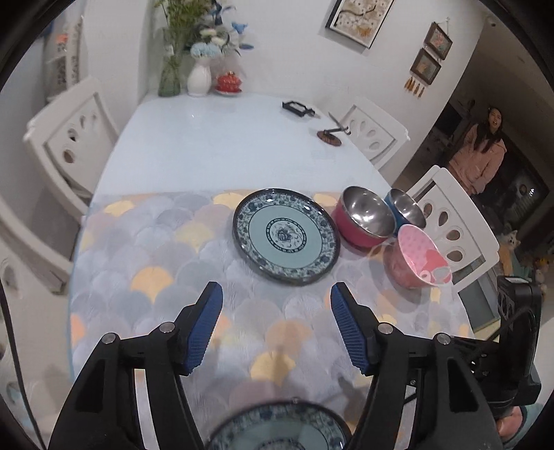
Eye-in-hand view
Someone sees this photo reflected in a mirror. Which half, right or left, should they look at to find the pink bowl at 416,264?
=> left
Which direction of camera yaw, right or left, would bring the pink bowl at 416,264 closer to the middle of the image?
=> right
